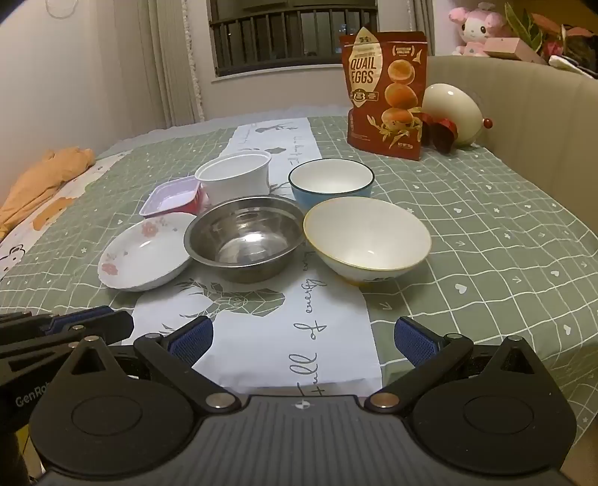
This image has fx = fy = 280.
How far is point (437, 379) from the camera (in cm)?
6.1
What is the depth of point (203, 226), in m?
0.390
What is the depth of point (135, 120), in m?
1.727
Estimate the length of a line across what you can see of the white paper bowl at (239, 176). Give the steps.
Physical span ≈ 11.9 cm
Opposite edges: (201, 183), (268, 170)
Span in pixels = √((268 − 201)² + (183 − 170)²) = 68 px
